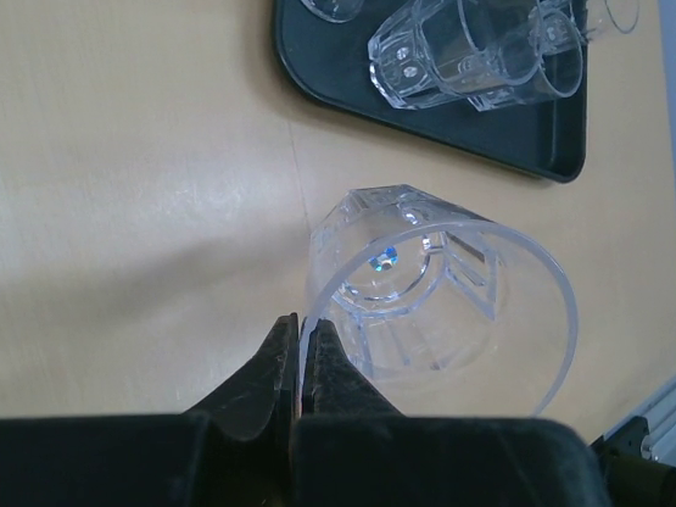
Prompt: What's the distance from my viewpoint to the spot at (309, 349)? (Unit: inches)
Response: 4.4 inches.

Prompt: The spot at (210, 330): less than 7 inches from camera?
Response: No.

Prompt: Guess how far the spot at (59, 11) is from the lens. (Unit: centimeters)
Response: 22.9 centimeters.

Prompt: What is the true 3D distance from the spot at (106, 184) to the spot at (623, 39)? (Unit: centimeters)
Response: 61.1 centimeters.

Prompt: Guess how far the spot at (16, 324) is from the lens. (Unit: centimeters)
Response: 21.2 centimeters.

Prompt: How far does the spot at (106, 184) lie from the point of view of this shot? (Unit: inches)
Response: 9.4 inches.

